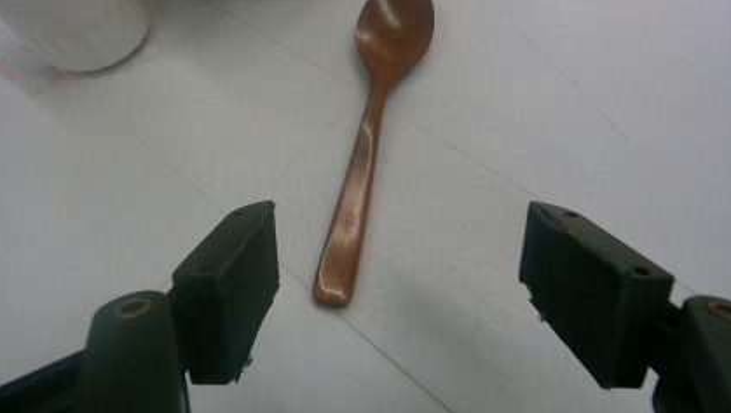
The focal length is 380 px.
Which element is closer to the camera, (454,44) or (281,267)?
(281,267)

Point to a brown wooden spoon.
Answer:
[368,142]

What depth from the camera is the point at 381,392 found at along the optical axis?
0.138m

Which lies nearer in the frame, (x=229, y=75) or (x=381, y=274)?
(x=381, y=274)

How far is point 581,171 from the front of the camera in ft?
0.570

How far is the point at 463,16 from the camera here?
8.68 inches

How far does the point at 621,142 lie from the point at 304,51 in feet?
0.561

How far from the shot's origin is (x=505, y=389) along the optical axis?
137 mm

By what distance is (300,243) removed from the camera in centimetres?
16.5

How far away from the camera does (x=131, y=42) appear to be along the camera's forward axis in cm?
21.3

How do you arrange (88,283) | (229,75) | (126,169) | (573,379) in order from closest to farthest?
(573,379)
(88,283)
(126,169)
(229,75)

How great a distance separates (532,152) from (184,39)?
20.7 cm

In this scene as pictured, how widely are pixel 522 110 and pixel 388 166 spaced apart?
0.246ft

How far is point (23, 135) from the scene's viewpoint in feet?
0.654

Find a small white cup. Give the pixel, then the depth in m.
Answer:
(70, 27), 0.187 m

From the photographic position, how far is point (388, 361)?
0.143 m

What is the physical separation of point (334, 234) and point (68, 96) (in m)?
0.176

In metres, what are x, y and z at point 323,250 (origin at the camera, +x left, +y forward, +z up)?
(0.017, 0.157, -0.018)

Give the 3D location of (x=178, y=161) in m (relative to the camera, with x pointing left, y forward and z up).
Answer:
(0.092, 0.187, 0.022)
